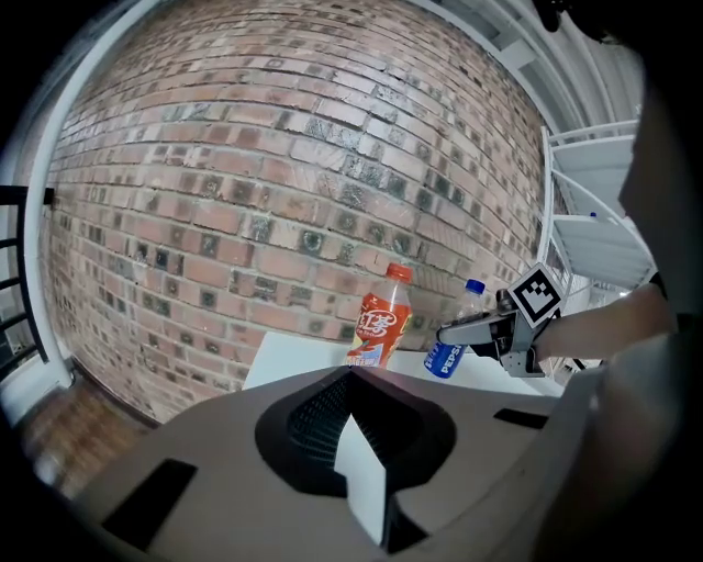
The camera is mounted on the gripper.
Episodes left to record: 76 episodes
Which one is more in the foreground, the spot at pixel [450, 301] or the orange bottle @ [378, 324]? orange bottle @ [378, 324]
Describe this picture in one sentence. Two drink bottles stand on a white surface in front of a brick wall, with gripper parts in the foreground and at the right.
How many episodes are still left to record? 76 episodes
camera to the spot at pixel [452, 194] distance pls
In centimetres, please. Digits only. 37.7
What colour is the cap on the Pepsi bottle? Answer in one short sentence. The cap is blue.
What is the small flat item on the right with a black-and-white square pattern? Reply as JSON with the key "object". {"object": "square marker tag"}
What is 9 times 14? 126
